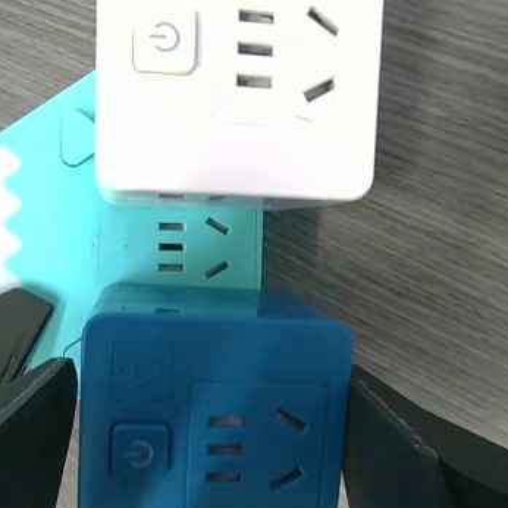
### Moving your eyes downward from the top of the picture, which do you hit first: the teal adapter near column 21, row 223 or the white cube near column 240, row 72?
the white cube

### Is it accurate to tell a viewer of this photo that the blue cube plug near column 210, row 454 sits on the right side of the teal adapter near column 21, row 223?
yes

### If this photo were flipped vertically, would the teal adapter near column 21, row 223 appear on the right or left side of the gripper?
left

### Would a stick that only spans the distance from the camera to the teal adapter near column 21, row 223 be long enough to touch the white cube near column 240, row 72 from the camera?
yes

### Rotating the picture 90 degrees counterclockwise, which would sit farther left, the white cube near column 240, row 72 or the blue cube plug near column 210, row 454?
the white cube

